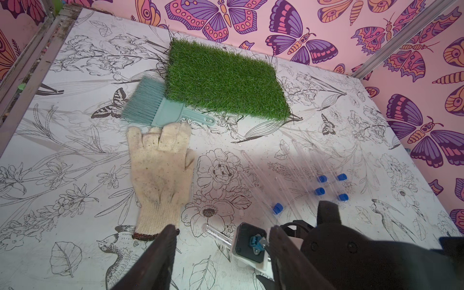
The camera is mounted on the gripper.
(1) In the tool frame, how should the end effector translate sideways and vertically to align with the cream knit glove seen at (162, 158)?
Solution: Left: 11.9 cm and down: 7.8 cm
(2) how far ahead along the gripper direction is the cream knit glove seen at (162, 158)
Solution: 20.2 cm
